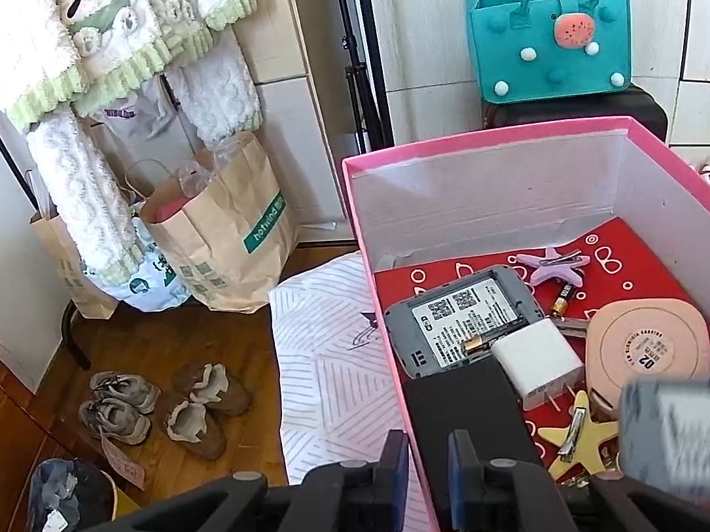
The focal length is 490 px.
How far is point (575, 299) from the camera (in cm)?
32.4
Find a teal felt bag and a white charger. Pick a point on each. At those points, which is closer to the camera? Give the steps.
Teal felt bag: pixel (555, 36), depth ≈ 70.6 cm
White charger: pixel (537, 358), depth ≈ 27.8 cm
Compare the depths: 27.8 < 70.6
Answer: white charger
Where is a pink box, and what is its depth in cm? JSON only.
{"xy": [548, 181], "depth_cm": 32.5}
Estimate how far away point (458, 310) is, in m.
0.318
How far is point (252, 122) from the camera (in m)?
1.057
